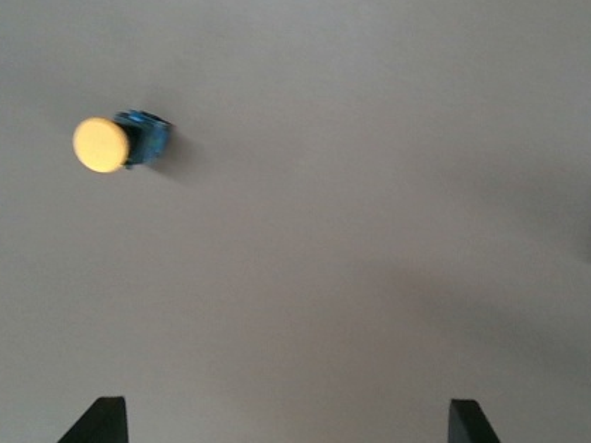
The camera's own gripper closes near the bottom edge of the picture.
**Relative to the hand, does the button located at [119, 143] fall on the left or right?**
left

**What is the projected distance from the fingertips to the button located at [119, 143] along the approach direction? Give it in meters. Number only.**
0.222

